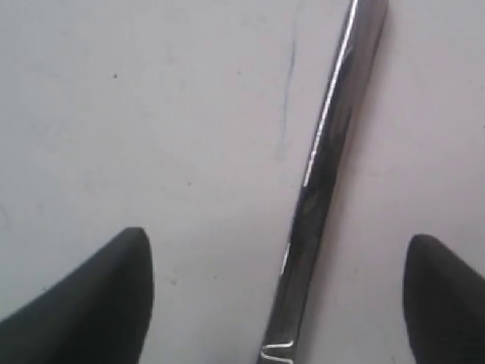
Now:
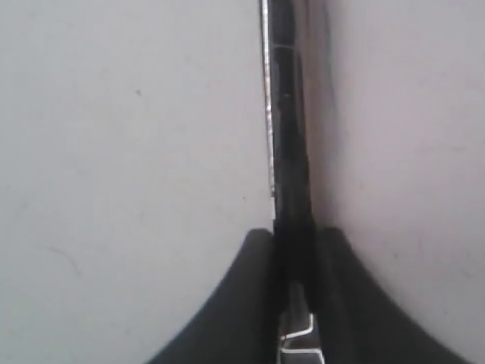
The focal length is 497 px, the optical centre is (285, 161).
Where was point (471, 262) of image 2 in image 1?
[378, 259]
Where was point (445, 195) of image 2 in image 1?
[366, 203]
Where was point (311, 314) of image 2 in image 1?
on the gripper
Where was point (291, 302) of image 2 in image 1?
on the gripper
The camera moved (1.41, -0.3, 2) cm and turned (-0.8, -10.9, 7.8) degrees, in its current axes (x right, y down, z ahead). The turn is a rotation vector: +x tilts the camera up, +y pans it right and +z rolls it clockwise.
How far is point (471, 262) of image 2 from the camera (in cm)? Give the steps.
Same point in image 1: (378, 259)
Lens distortion: small
With the camera's turn undone = (378, 259) rotated by (0.8, 10.9, -7.8) degrees = (493, 236)
Parallax in y = 236 - 262 = -26 px
Pixels from centre = 236 - 161 = 75 px
Depth = (focal length * move down - pixels from centre * move ahead) / parallax = (497 * (-0.3) - 75 * 2) / (-26) = (-149.1 - 150) / (-26) = -299.1 / (-26) = 11.5 cm
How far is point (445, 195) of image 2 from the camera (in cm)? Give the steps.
Same point in image 1: (366, 203)
Lens distortion: small
With the camera's turn undone = (366, 203) rotated by (0.8, 10.9, -7.8) degrees = (472, 179)
Parallax in x = 472 - 445 = 27 px
Pixels from centre = 472 - 285 = 187 px
Depth = (focal length * move right - pixels from centre * move ahead) / parallax = (497 * 1.41 - 187 * 2) / 27 = (700.77 - 374) / 27 = 326.77 / 27 = 12.1 cm
